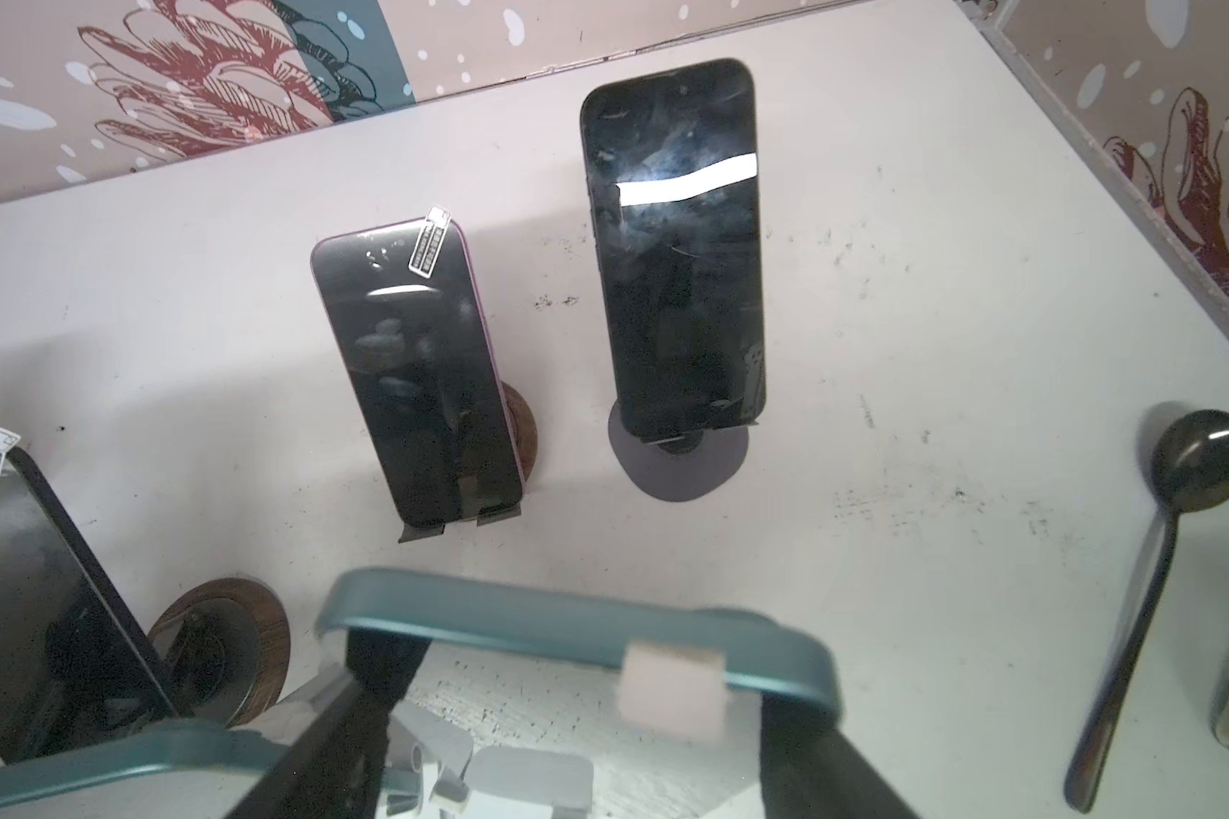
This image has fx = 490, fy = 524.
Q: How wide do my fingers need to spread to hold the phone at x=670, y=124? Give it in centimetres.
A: The phone at x=670, y=124 is approximately 7.1 cm in width.
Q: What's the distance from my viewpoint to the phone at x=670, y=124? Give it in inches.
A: The camera is separated from the phone at x=670, y=124 by 7.8 in.
